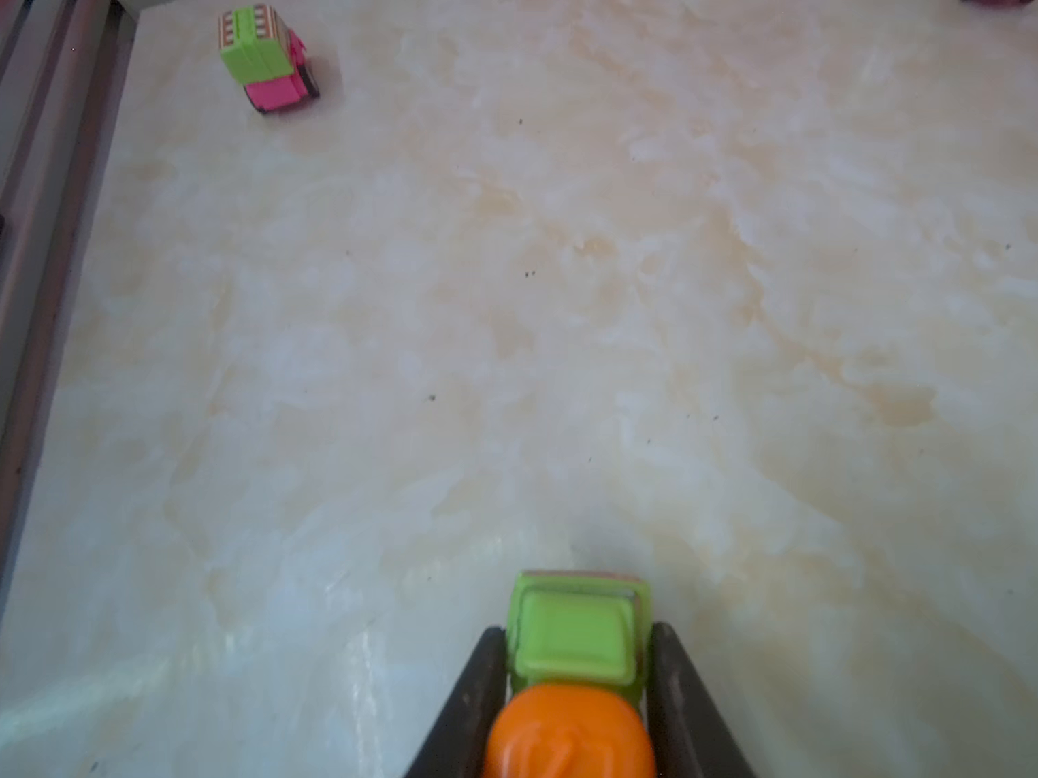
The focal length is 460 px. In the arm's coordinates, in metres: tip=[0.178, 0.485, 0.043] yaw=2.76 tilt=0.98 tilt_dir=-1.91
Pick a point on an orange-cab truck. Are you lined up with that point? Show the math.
Orange-cab truck: at (569, 749)
Going straight down, the gripper lands at: (577, 651)
Offset right in the picture ≈ 0.002 m
Offset up in the picture ≈ -0.012 m
Picture right, in the arm's axes = (cos(yaw), sin(yaw)) = (cos(2.76), sin(2.76)) = (-0.928, 0.372)
Picture up, in the arm's axes = (-sin(yaw), cos(yaw)) = (-0.372, -0.928)
Move = offset right · picture right + offset up · picture up = 0.002 · (-0.928, 0.372) + (-0.012) · (-0.372, -0.928) = (0.003, 0.012) m
Goal = tip + move = (0.178, 0.485) + (0.003, 0.012) = (0.181, 0.497) m
Distance to move = √(0.003² + 0.012²) = 0.012 m
Lined up (within 0.02 m)? 0.012 < 0.02, so yes
